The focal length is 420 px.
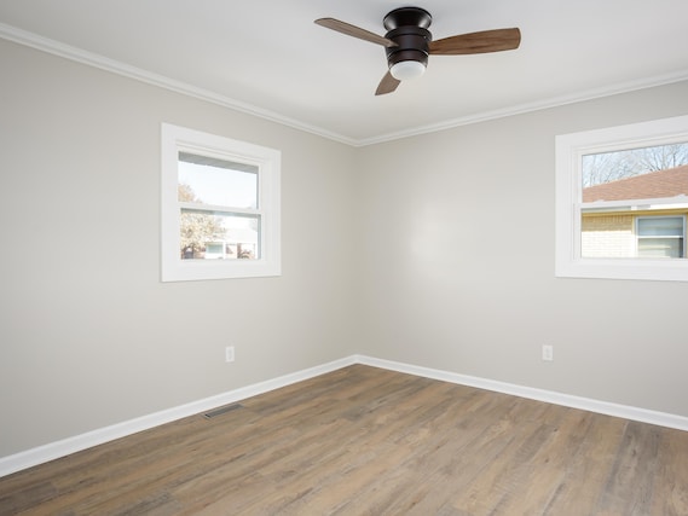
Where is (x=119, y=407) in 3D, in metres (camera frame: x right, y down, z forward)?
(-1.55, 1.04, 2.95)

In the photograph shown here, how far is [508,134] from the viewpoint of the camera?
12.3 ft

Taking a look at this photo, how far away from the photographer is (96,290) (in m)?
2.86

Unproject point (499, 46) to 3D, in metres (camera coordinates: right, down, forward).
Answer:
(0.82, -1.11, 2.16)

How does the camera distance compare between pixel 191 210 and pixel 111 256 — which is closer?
pixel 111 256

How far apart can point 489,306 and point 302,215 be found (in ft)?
6.69

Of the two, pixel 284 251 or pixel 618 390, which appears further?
pixel 284 251

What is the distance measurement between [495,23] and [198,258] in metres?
2.71

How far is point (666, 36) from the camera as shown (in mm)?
2423

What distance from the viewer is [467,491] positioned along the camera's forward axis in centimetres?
223

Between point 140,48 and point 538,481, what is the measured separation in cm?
355

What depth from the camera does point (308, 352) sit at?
4.34 m

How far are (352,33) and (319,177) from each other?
2471 millimetres

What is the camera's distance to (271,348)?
13.1 feet

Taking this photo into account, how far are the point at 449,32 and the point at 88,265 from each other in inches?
107

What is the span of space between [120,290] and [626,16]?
3.55 m

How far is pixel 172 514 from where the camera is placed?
209cm

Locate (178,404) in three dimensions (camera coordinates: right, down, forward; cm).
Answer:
(-128, 113, 328)

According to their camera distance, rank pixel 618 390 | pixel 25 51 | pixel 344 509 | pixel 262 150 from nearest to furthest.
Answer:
1. pixel 344 509
2. pixel 25 51
3. pixel 618 390
4. pixel 262 150

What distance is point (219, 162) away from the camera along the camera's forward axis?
12.0ft

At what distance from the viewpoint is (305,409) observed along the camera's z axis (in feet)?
11.3

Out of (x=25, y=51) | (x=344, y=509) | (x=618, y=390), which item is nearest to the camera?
(x=344, y=509)

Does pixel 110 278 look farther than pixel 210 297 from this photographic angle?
No
